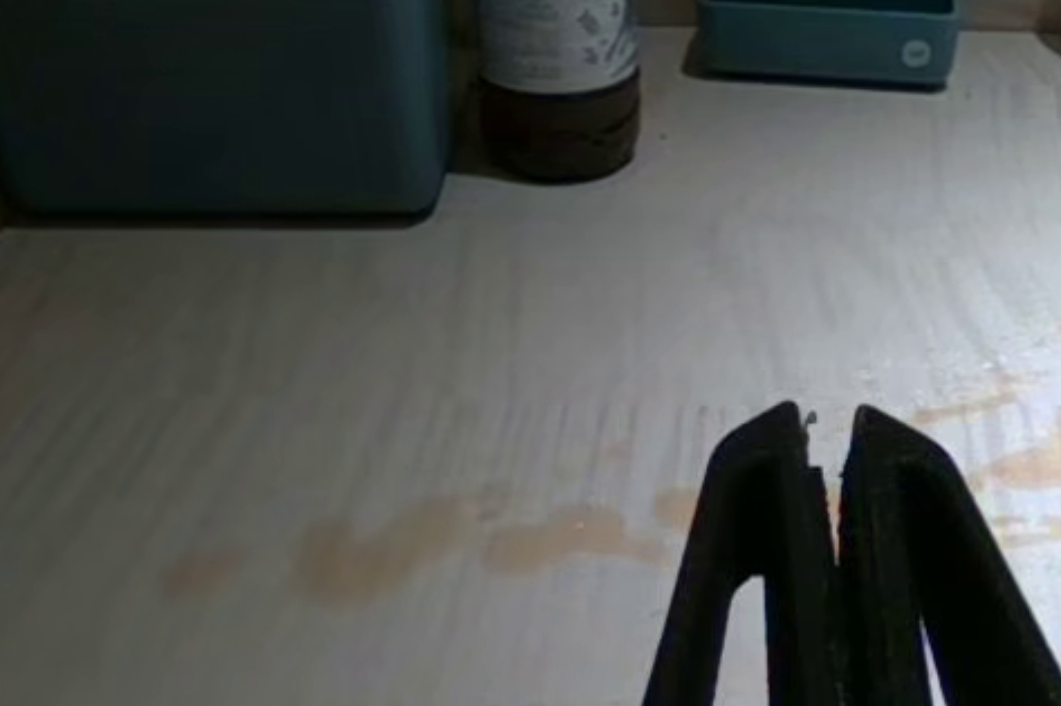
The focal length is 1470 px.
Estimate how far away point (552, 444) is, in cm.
44.4
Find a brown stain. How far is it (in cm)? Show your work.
Position in the image: (346, 565)
Edges: (296, 573), (468, 533)
Size in the image = sqrt((468 - 296)^2 + (573 - 533)^2) = 177 px
True size ≈ 4.8 cm
Depth = focal length * true size / size in the image = 1470 * 4.8 / 177 = 39.9 cm
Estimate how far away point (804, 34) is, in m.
0.64
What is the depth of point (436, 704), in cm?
36.2
